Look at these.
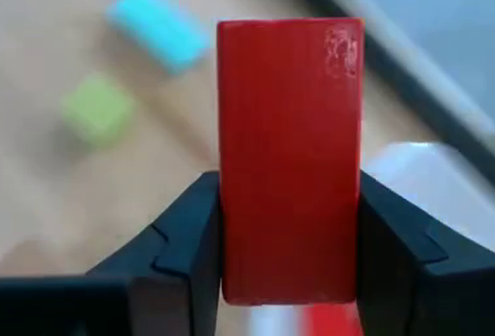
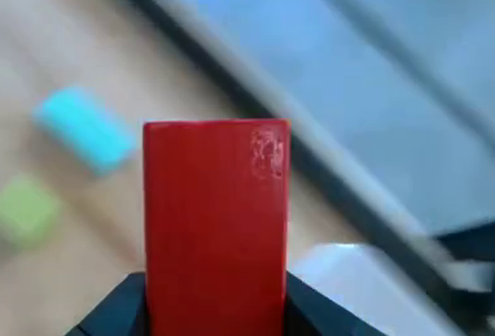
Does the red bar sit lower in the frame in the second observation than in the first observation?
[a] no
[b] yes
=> b
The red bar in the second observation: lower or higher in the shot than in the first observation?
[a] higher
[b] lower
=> b
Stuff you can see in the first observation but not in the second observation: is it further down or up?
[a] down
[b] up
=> a
